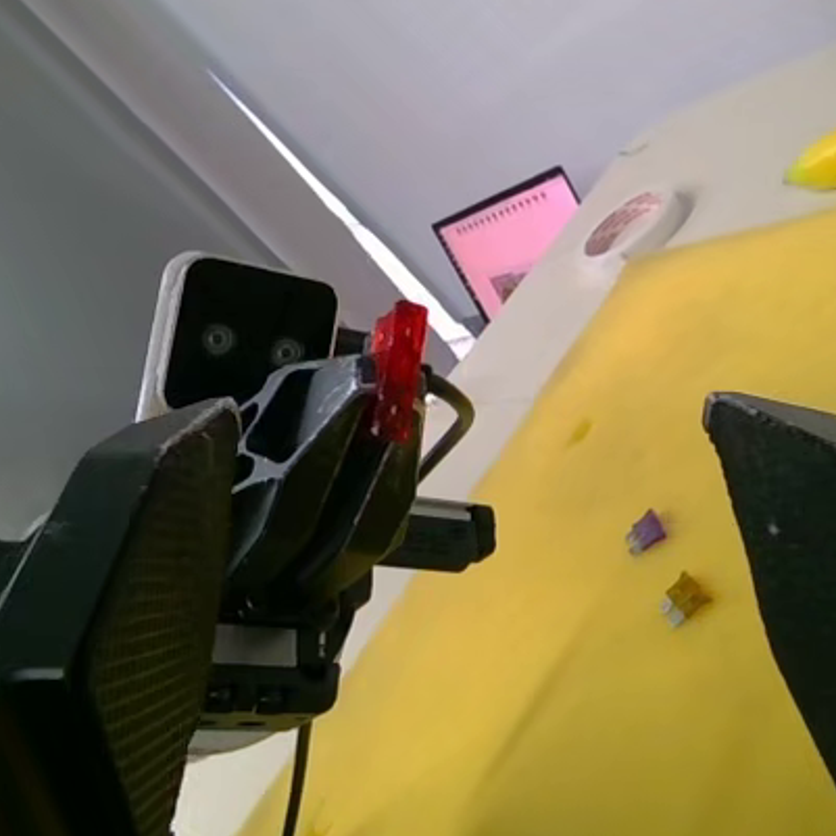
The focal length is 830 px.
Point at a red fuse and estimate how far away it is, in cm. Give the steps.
Location: (401, 365)
Edge pixels: (389, 438), (402, 301)
Span in the image = √((402 − 389)² + (438 − 301)²) = 138 px
Physical span ≈ 2.1 cm
Depth = focal length × physical span ÷ span in the image = 830 × 2.1 ÷ 138 = 12.6 cm
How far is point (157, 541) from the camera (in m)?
0.072
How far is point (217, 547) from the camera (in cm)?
9.5
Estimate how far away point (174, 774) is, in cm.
7.6
